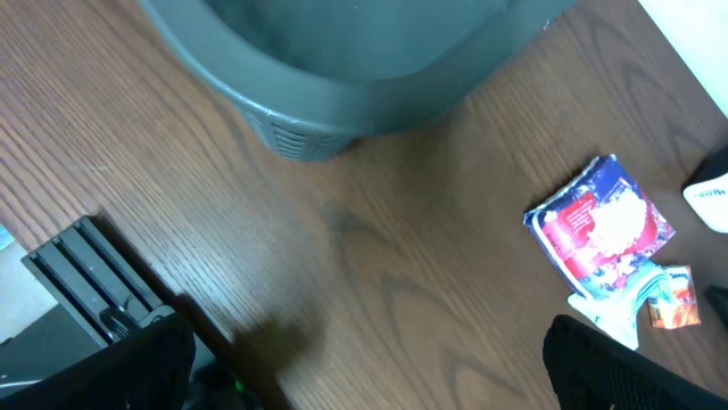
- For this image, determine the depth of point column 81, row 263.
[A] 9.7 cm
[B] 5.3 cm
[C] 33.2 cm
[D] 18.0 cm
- [C] 33.2 cm
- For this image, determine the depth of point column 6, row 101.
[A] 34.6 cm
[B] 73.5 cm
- [A] 34.6 cm
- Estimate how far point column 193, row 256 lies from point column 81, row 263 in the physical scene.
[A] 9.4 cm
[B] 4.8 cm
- [A] 9.4 cm
